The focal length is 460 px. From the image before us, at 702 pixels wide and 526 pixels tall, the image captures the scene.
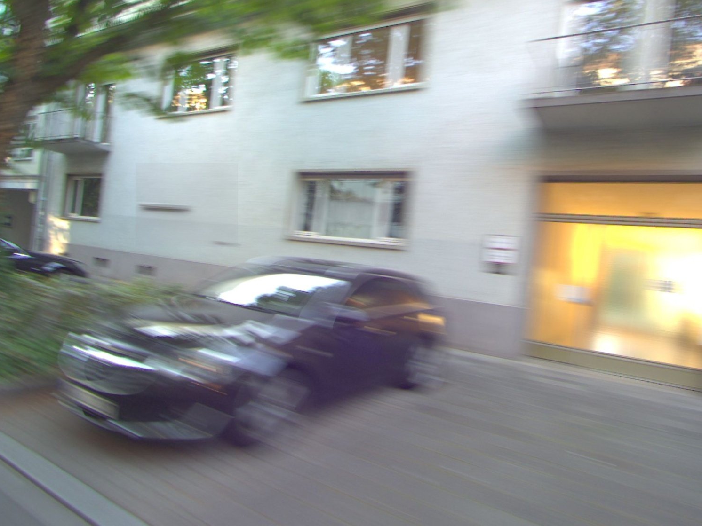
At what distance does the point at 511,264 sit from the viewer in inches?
313

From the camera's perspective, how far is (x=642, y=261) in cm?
713

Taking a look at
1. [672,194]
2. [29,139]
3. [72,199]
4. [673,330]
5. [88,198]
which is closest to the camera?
[29,139]

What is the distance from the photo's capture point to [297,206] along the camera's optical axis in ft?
35.9

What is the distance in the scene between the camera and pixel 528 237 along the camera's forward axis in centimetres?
781

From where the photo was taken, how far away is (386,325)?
191 inches

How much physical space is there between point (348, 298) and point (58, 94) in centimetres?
418

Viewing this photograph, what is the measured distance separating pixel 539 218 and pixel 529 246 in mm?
589

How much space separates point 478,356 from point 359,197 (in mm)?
4495

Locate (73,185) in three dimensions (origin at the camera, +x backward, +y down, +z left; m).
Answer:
(-16.97, -2.62, 9.73)

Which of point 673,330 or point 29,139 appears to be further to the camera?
point 673,330

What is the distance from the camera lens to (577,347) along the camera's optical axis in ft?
24.7

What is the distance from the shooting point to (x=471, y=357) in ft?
25.1

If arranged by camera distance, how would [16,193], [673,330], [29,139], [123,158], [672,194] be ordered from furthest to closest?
[16,193] → [123,158] → [672,194] → [673,330] → [29,139]

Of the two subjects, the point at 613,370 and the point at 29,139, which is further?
the point at 613,370

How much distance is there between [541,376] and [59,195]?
55.8 ft

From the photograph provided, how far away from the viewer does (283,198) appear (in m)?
11.0

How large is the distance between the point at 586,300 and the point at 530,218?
1.61m

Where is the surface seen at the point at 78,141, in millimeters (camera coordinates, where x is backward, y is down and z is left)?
(-14570, -3525, 8191)

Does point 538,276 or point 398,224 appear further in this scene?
point 398,224

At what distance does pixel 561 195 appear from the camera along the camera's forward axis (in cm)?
1040

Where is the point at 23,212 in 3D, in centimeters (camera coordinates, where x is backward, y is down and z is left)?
(-2221, -223, 1499)

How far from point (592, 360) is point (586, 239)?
1928 mm
